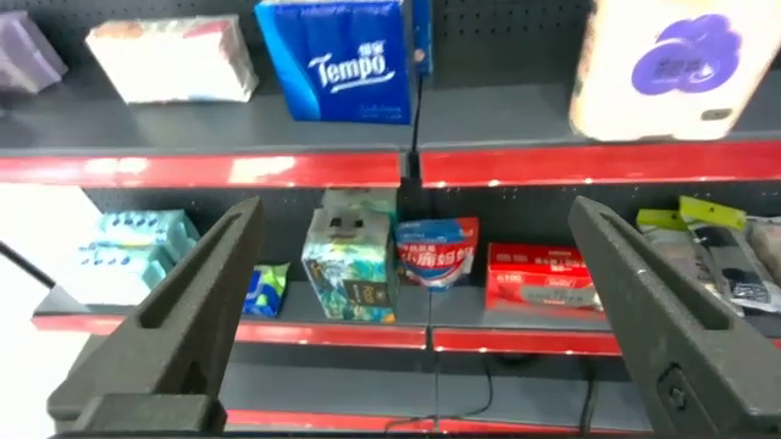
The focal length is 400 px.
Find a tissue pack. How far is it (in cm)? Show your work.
Position in the image: (339, 54)
Edge pixels: (272, 62), (410, 62)
Size in the image = 410 − 272 = 138 px
Physical size ≈ 16.1 cm
Distance = focal length × physical size ÷ size in the image = 400 × 16.1 ÷ 138 = 46.7 cm
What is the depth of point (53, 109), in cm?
62.6
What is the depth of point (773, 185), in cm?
77.1
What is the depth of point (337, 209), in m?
0.722
